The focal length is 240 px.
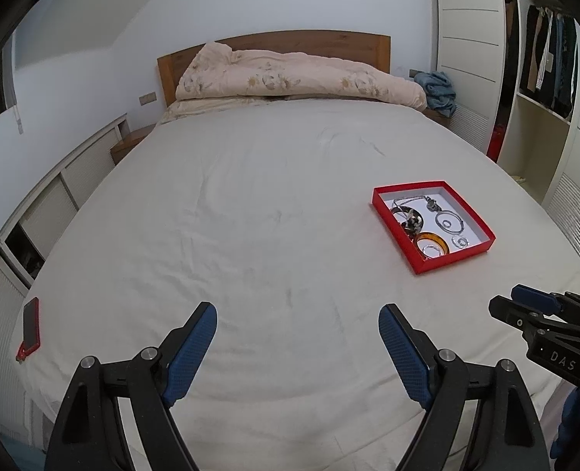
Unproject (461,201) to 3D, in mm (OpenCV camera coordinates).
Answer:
(384, -80, 427)

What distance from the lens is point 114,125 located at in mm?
1431

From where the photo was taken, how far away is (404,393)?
22.2 cm

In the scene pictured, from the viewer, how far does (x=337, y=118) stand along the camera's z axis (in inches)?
38.66

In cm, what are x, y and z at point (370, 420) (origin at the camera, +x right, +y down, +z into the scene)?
(9.3, 22.0, 20.5)

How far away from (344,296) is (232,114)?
47.90 inches

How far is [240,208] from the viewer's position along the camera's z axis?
516 mm

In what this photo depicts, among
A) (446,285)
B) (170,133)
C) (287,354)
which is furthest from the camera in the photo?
(170,133)

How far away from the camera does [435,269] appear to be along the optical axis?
0.36m

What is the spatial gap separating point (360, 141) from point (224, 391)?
810 millimetres

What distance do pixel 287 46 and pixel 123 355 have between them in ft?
6.45

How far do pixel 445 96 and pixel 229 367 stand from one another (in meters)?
2.13

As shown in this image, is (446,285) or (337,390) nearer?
(337,390)

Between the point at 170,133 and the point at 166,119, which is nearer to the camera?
the point at 170,133

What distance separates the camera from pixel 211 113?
4.162 ft

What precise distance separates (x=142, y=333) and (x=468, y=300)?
539 millimetres

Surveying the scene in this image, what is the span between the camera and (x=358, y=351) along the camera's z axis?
10.87 inches

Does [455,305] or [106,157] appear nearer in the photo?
[455,305]

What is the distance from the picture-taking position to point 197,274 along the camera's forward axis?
0.39m

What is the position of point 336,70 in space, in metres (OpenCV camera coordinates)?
(0.288, -1.071, 1.238)

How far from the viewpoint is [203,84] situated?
122.5cm

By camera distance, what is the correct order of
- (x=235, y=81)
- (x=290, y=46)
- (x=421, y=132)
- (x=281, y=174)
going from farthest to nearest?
(x=290, y=46) > (x=235, y=81) > (x=421, y=132) > (x=281, y=174)

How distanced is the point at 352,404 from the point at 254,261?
0.27 meters
